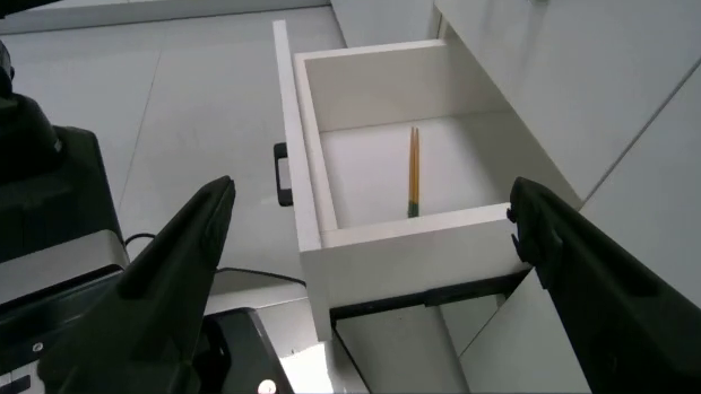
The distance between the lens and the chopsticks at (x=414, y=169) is 21.8in.
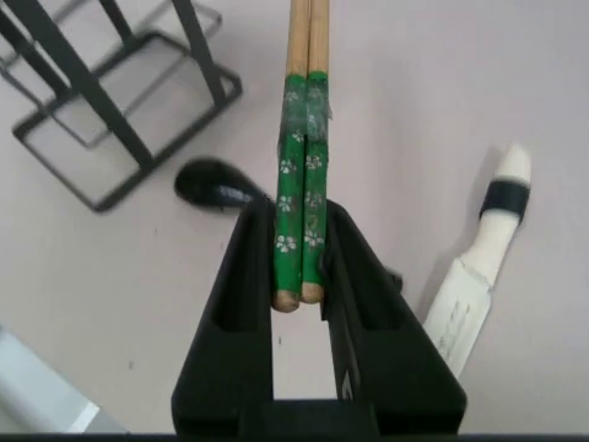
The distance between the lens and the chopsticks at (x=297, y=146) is 4.8in.
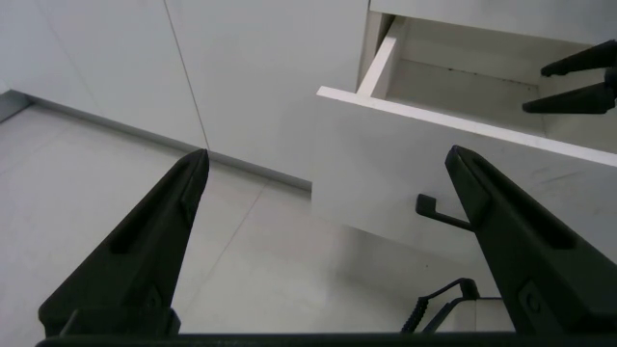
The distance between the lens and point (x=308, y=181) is 33.4in.
